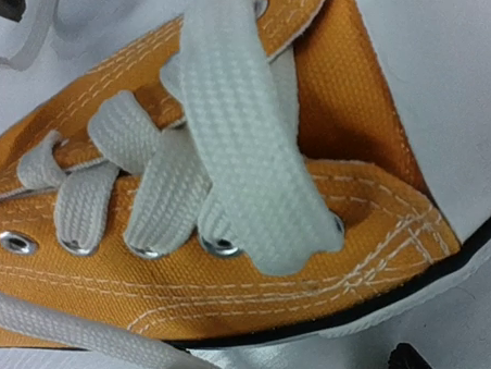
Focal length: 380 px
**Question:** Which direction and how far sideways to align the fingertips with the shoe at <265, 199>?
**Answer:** 0.6 centimetres to the left, approximately.

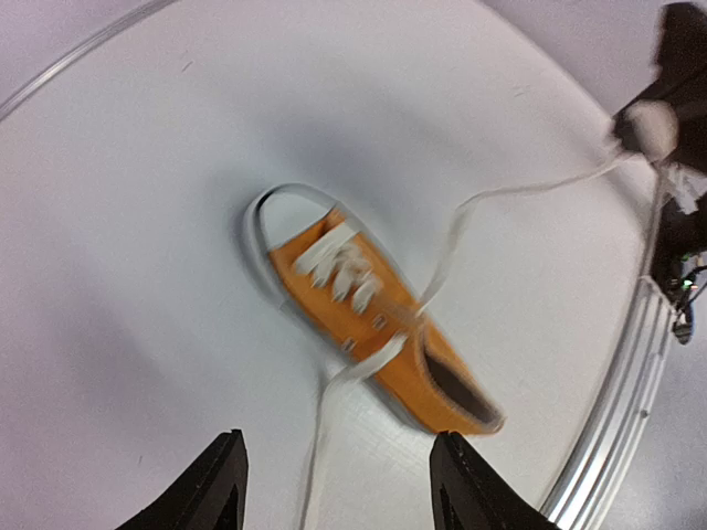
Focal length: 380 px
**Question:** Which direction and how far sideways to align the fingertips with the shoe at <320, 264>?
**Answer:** 1.7 centimetres to the left, approximately.

